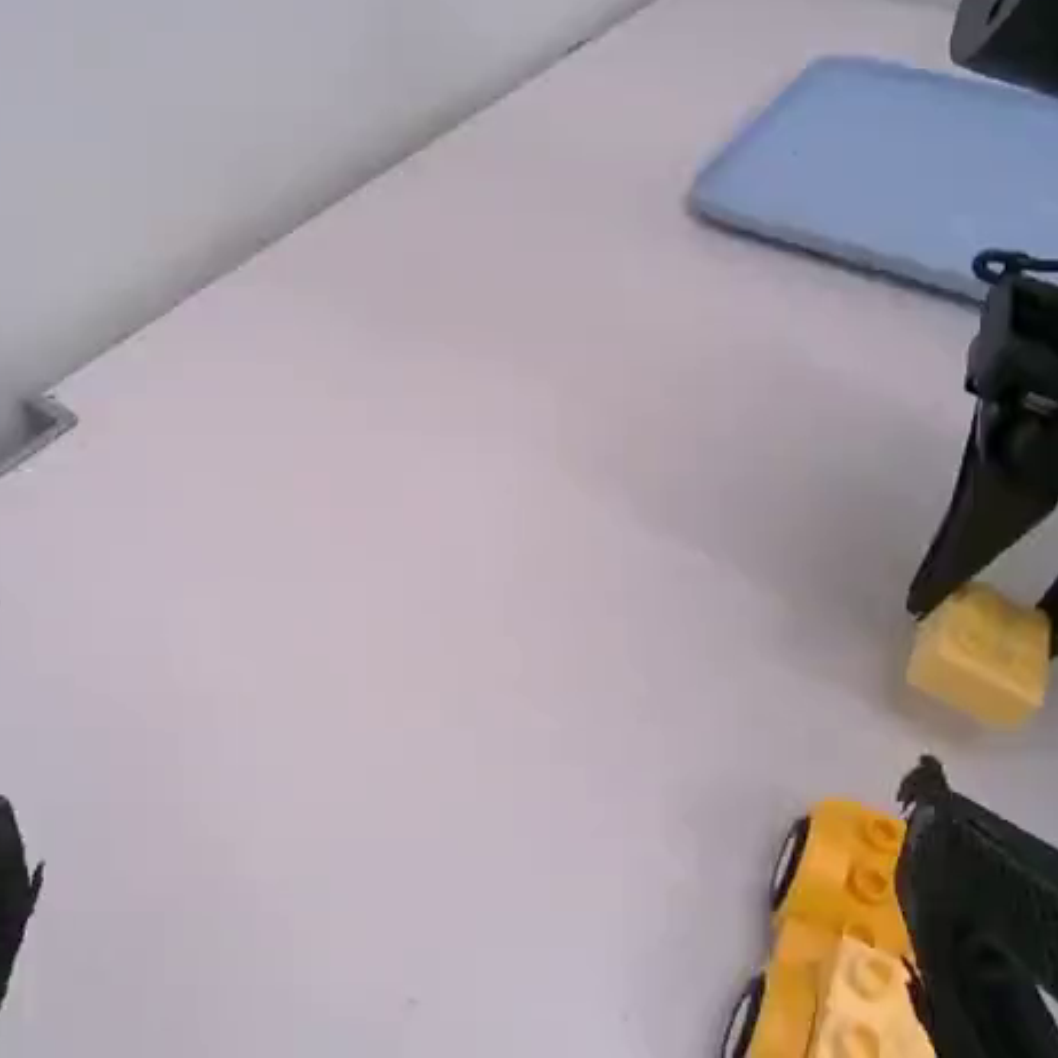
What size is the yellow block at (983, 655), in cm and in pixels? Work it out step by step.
Physical size: about 3.8 cm
Edge pixels: (958, 708), (1011, 601)
Size in the image = sqrt((1011 - 958)^2 + (708 - 601)^2) = 119 px
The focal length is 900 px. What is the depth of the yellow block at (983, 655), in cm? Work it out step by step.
Distance = focal length * physical size / size in the image = 900 * 3.8 / 119 = 28.7 cm
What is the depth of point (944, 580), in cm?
27.7
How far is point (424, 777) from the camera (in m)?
0.288
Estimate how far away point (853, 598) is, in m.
0.336
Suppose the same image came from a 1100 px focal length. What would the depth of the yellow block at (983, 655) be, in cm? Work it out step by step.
Distance = focal length * physical size / size in the image = 1100 * 3.8 / 119 = 35.1 cm
